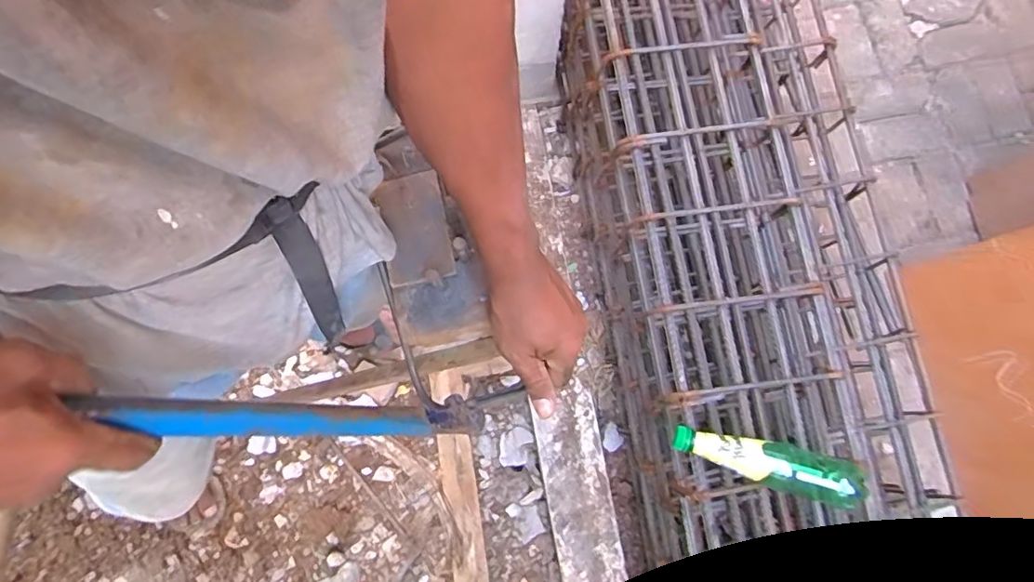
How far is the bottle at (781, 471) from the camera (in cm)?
71.4
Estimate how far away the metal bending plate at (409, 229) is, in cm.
49.1
